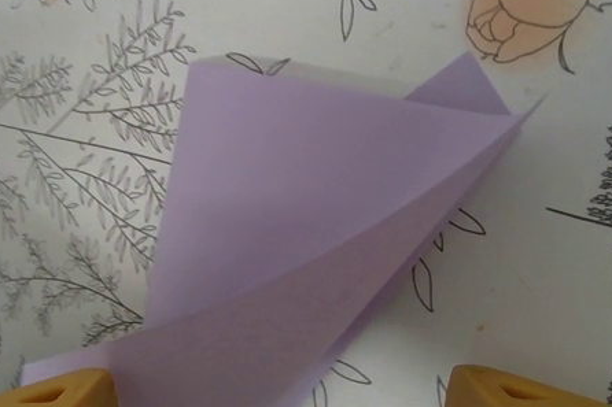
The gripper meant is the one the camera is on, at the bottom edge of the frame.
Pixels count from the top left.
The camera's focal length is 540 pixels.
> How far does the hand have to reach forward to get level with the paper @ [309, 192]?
3.5 cm.
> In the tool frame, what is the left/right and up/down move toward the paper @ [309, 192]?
Right 0.6 cm, up 2.2 cm.
